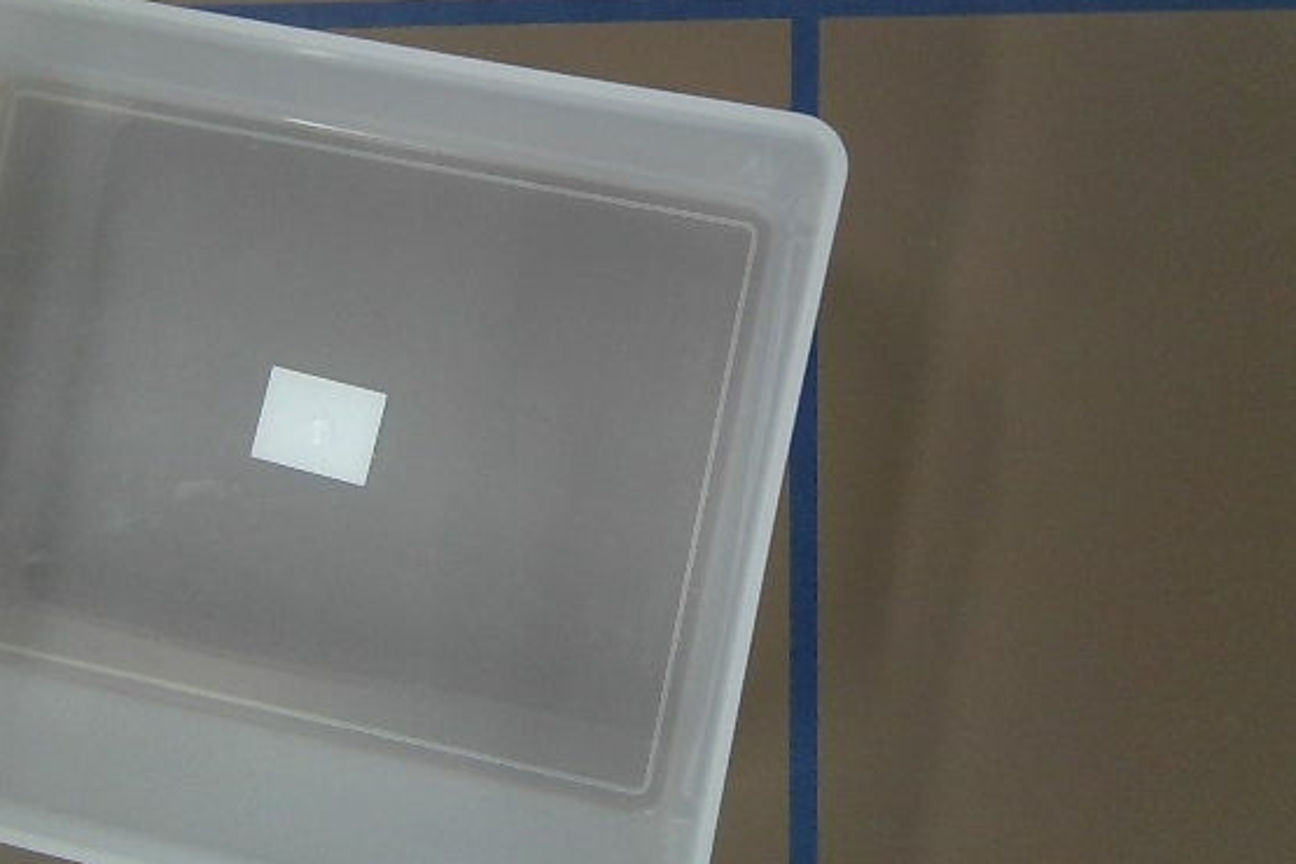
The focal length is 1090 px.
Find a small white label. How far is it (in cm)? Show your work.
Position in the image: (321, 423)
Edges: (263, 412), (374, 440)
Size in pixels = sqrt((374 - 263)**2 + (440 - 412)**2) = 114 px
Physical size ~ 4.4 cm
Depth = focal length * physical size / size in pixels = 1090 * 4.4 / 114 = 42.1 cm
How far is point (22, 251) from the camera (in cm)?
42.0
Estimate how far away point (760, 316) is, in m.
0.39
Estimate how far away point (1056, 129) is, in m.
0.39
